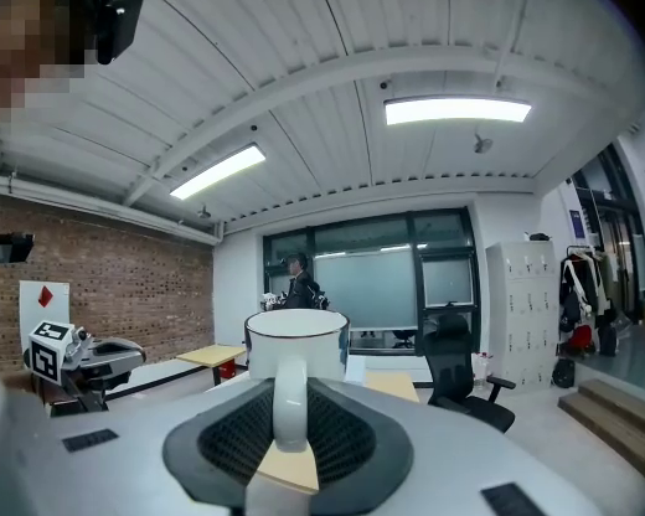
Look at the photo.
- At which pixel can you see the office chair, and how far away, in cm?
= (459, 364), 123 cm
